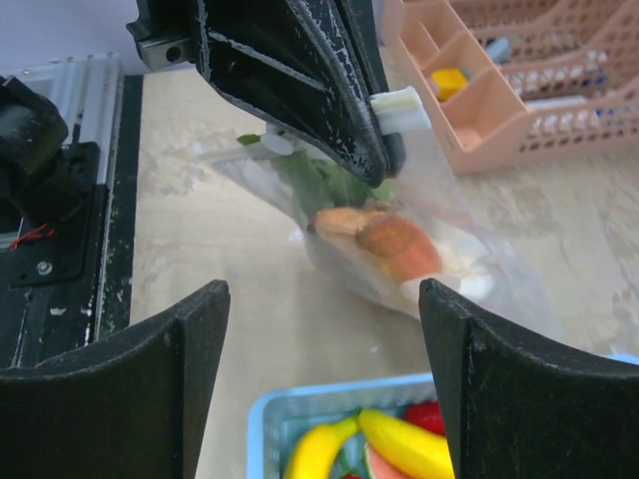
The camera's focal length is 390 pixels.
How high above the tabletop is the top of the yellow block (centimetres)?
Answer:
5.2 cm.
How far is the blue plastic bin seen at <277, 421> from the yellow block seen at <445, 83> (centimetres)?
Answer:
45.0 cm.
